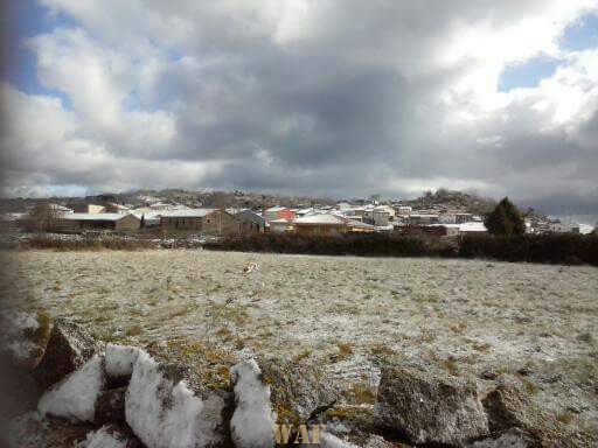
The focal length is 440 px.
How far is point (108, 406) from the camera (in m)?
3.54
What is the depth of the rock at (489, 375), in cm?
553.5
